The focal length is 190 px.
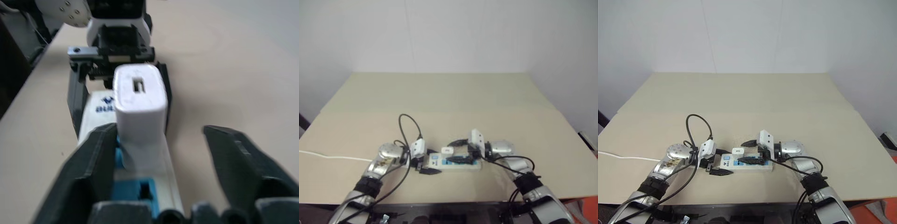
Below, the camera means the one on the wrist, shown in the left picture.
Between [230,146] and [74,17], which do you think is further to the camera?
[74,17]

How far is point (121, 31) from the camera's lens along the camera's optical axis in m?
0.180

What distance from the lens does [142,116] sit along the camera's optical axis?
91 mm

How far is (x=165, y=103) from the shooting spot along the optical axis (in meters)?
0.095

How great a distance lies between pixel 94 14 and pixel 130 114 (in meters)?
0.126

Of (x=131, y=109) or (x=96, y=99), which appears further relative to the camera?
(x=96, y=99)

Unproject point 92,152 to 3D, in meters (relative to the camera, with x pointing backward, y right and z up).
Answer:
(-0.067, -0.020, -0.015)

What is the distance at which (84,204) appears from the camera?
0.066 m

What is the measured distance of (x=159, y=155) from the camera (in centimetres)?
10.7

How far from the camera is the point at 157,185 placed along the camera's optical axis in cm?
10.2

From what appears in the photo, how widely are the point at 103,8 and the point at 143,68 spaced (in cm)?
9.1

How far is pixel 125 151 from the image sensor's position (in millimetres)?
103

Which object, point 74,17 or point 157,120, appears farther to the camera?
point 74,17

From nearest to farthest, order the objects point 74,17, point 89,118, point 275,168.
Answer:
point 275,168 < point 89,118 < point 74,17

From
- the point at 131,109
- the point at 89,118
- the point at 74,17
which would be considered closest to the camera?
the point at 131,109

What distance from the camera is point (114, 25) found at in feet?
0.594

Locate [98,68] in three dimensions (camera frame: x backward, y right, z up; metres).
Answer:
(-0.194, -0.051, 0.046)

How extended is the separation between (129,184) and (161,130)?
0.036 metres

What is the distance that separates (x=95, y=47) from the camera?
182 millimetres

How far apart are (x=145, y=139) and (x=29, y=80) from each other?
256 mm

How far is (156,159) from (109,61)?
0.117 m

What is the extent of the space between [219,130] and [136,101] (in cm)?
4.3

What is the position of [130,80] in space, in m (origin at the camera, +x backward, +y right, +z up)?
(-0.107, -0.010, 0.018)
